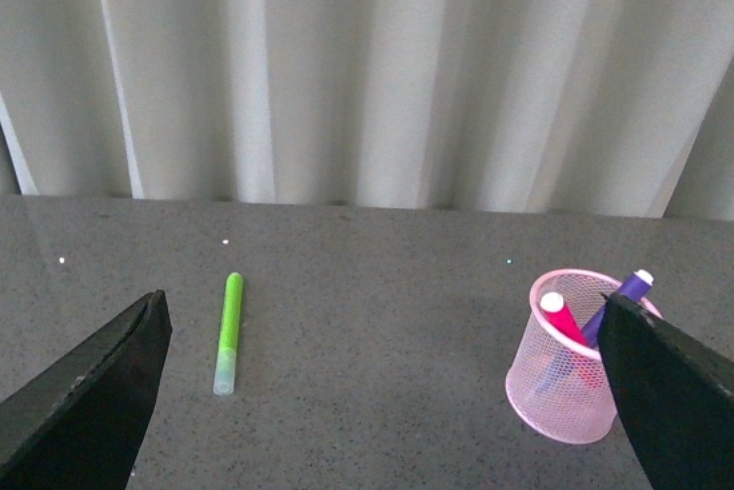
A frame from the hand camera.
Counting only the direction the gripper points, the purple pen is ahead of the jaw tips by 18 centimeters.
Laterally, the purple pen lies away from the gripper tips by 18 centimeters to the right.
